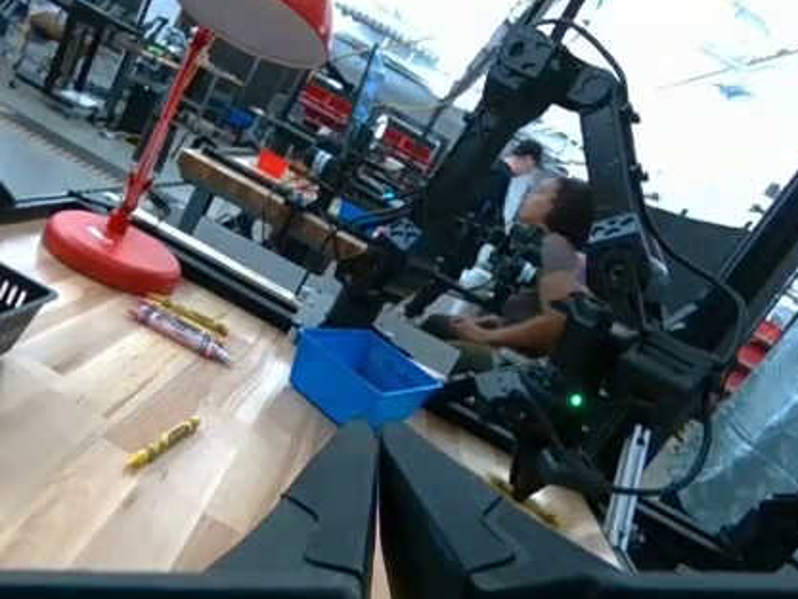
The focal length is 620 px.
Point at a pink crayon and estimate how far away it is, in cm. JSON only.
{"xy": [150, 316], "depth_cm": 60.0}
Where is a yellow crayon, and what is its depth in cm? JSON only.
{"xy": [182, 431], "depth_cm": 45.0}
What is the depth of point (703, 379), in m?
0.521
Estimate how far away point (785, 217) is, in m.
0.670
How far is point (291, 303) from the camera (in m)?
0.832
